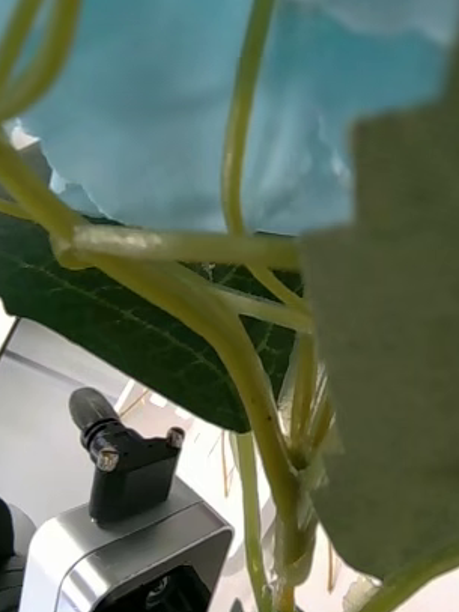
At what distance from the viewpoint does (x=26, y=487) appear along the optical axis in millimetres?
2409

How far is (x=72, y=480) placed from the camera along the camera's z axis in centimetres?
247.7

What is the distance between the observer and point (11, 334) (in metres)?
2.108

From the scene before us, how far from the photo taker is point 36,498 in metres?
2.442

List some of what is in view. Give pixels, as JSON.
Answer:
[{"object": "blue flower", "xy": [202, 90]}]
